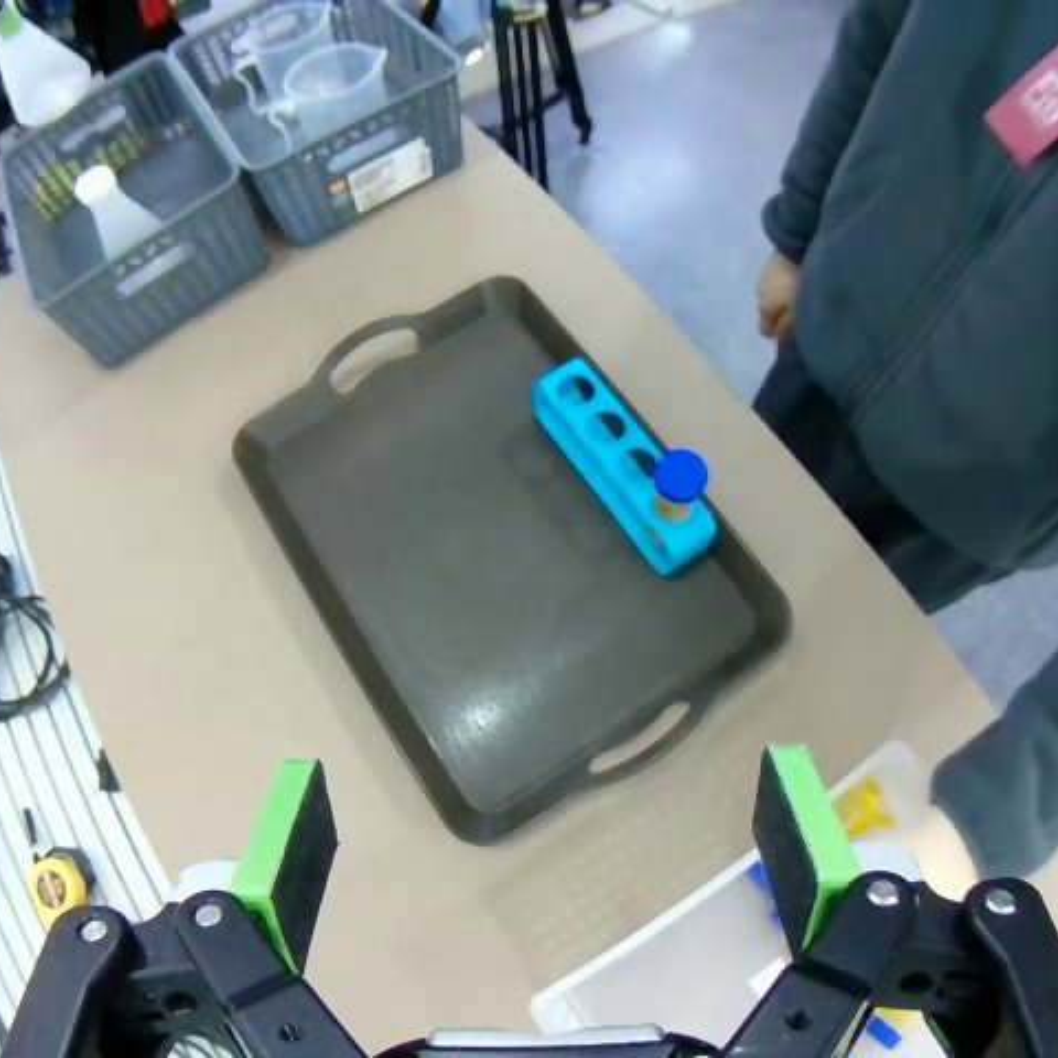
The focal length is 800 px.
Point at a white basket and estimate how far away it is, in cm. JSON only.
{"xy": [662, 959], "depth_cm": 50.0}
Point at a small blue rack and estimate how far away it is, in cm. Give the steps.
Position in the image: (627, 470)
Endpoints: (552, 372), (695, 557)
Apparent span = √((695 − 552)² + (557 − 372)²) = 234 px
Actual span ≈ 17.3 cm
Distance = focal length × actual span ÷ apparent span = 800 × 17.3 ÷ 234 = 59.1 cm
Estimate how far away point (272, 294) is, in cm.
71.6
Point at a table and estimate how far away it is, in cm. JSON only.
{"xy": [159, 441], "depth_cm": 66.8}
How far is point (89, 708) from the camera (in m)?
0.587
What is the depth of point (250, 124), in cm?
80.0
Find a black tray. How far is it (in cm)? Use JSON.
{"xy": [468, 642], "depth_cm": 58.2}
